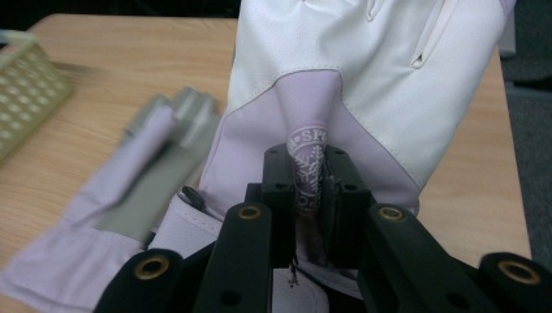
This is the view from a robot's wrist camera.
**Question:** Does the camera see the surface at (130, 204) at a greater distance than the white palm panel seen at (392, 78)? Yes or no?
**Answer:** Yes.

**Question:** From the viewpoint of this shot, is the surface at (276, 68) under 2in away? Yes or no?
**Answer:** No.

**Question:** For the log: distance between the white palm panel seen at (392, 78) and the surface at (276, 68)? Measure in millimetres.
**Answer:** 46mm.

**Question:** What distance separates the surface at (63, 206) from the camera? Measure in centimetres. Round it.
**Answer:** 29cm.

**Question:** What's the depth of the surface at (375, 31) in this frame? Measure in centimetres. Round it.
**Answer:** 11cm.

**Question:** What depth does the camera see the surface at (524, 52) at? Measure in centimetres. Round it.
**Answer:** 115cm.

